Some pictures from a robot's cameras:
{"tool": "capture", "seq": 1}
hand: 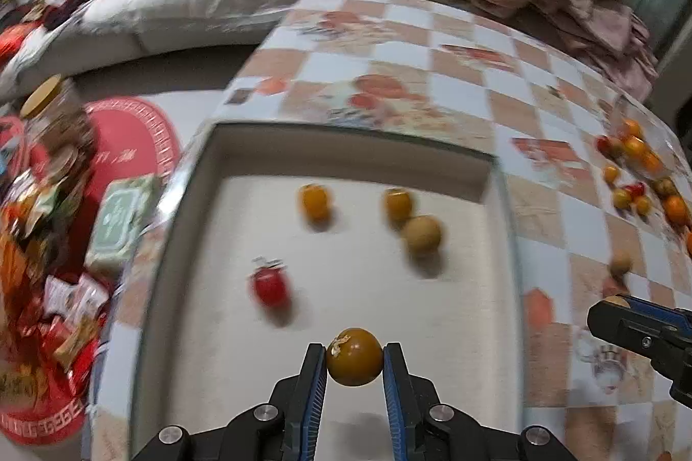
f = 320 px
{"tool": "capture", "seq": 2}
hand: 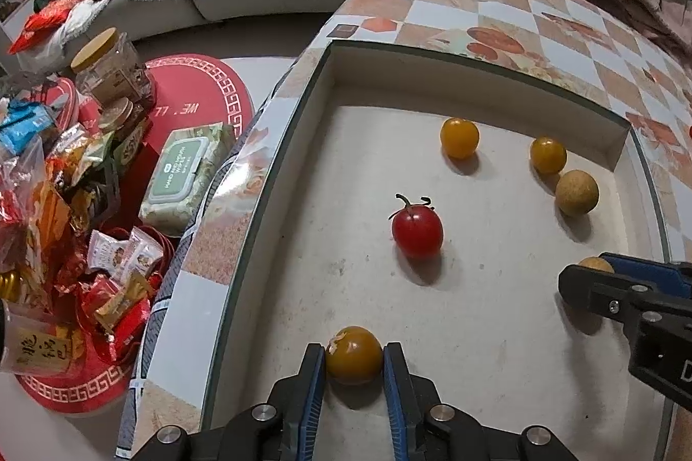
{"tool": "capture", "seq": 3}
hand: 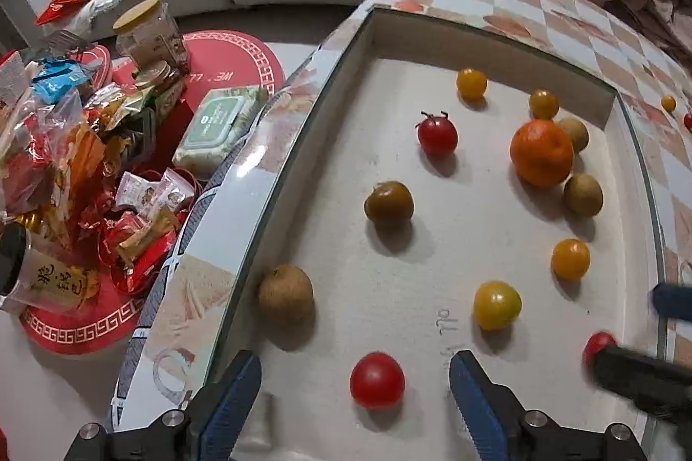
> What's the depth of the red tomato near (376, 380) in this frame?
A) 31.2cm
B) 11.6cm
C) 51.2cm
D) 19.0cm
B)
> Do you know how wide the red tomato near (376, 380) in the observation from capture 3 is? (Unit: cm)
2.2cm
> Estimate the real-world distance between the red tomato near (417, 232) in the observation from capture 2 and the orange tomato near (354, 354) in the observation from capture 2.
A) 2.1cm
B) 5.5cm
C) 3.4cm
B)
